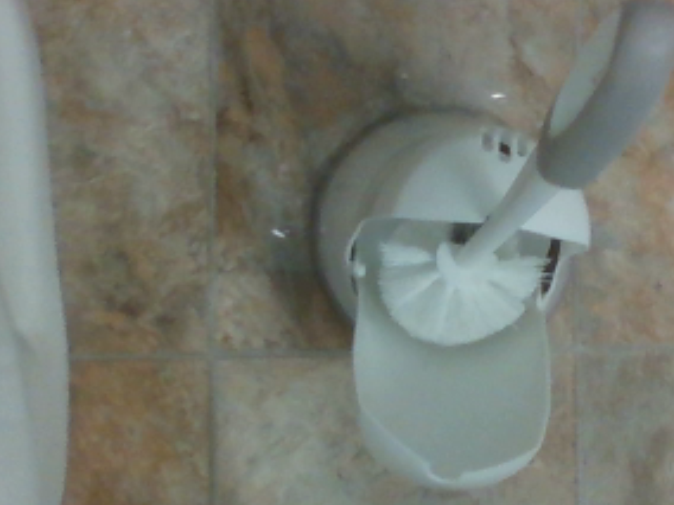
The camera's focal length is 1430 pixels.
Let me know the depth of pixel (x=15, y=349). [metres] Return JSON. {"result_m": 0.449}
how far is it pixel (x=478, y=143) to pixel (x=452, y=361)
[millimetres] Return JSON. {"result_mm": 128}
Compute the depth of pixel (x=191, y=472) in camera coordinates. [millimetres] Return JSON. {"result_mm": 778}
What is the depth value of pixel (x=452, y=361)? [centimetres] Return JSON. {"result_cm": 69.8}
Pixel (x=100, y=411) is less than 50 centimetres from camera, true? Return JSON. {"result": false}
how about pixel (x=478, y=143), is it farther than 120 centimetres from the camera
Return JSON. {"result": false}
